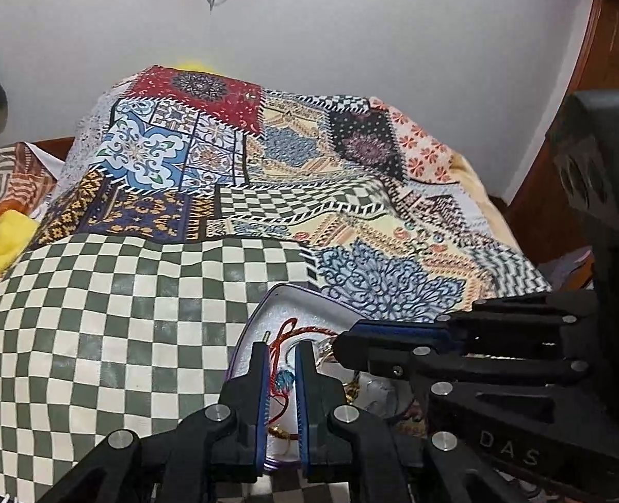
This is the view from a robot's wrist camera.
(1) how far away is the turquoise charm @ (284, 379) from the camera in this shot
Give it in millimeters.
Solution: 149 mm, roughly.
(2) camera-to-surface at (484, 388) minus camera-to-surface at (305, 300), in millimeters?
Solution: Estimated -99 mm.
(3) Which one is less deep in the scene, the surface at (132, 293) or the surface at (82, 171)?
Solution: Closer: the surface at (132, 293)
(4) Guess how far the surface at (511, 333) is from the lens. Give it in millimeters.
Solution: The depth is 121 mm.
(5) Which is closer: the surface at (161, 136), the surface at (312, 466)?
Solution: the surface at (312, 466)
